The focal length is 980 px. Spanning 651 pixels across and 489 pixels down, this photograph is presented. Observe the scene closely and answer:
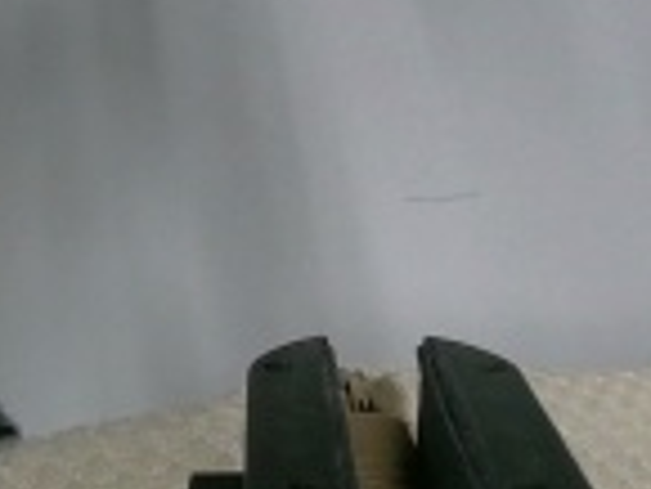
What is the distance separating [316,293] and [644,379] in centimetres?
5.7

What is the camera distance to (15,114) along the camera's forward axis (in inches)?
7.34

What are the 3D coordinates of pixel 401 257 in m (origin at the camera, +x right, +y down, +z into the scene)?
(0.014, 0.003, 0.178)

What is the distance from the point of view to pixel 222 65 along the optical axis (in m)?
0.19

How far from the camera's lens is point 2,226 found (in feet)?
0.58

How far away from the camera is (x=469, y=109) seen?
0.625ft

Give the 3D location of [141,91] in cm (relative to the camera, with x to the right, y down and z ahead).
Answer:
(-3.5, -2.9, 18.9)

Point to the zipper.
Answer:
(370, 464)

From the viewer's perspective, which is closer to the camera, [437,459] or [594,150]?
[437,459]

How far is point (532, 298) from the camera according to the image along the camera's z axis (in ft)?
0.58

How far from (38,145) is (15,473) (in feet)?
0.21

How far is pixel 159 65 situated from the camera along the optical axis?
19.2cm

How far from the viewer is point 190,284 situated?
0.572 ft

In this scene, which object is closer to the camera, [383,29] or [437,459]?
[437,459]

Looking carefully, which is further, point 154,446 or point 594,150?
point 594,150

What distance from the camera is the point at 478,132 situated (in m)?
0.19

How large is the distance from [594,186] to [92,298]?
3.72 inches

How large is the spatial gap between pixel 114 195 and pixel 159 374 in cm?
3.6
